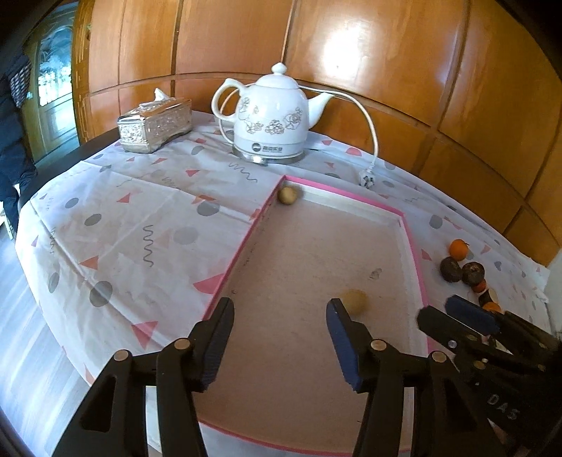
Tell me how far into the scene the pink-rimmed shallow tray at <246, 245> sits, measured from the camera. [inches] It's about 8.0 in away.
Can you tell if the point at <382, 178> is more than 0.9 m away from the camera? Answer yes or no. No.
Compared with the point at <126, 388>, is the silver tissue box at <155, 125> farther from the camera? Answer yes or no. Yes.
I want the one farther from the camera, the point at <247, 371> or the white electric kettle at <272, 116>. It would be the white electric kettle at <272, 116>.
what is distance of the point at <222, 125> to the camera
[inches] Looks like 16.8 in.
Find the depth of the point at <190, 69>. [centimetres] I'd estimate 44.8 cm.
